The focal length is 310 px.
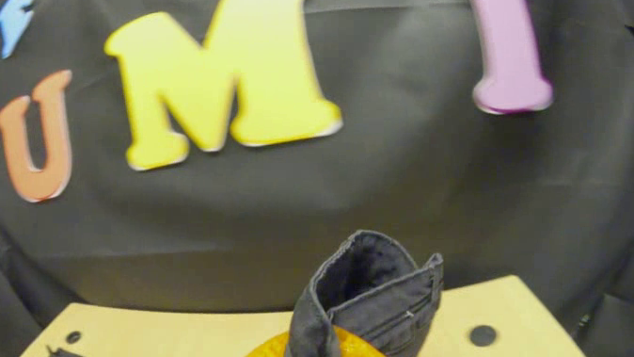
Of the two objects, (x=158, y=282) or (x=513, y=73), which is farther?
(x=158, y=282)

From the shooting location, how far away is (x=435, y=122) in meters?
0.403

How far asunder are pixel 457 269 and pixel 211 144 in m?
0.491

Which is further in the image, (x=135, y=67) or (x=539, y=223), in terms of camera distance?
(x=539, y=223)

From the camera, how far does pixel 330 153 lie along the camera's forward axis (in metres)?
0.415

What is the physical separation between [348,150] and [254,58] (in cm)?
19.8

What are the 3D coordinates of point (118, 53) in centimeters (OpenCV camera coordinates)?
(-33.5, -25.6, 39.2)

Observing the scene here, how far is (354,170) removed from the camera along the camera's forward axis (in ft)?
1.380

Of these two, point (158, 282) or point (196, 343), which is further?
point (158, 282)

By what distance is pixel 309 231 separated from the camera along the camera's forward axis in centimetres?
45.2

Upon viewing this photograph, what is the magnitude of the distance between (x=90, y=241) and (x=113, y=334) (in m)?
0.242

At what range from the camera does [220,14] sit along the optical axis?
1.227 ft

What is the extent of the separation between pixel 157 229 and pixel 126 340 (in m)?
0.302

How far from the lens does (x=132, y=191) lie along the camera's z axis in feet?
1.459

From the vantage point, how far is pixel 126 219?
0.461 metres

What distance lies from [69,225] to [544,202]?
0.947 m

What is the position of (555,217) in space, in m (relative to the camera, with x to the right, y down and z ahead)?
(0.473, 0.070, 0.454)

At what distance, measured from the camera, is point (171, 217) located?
452mm

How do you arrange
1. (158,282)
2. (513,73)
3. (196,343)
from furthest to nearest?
(158,282) > (196,343) > (513,73)

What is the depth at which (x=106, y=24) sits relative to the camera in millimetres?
380

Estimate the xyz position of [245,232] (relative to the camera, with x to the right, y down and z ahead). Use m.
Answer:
(-0.112, 0.094, 0.452)

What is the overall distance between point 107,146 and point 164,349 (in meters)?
0.436

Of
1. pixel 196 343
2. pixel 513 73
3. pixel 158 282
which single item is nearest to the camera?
pixel 513 73
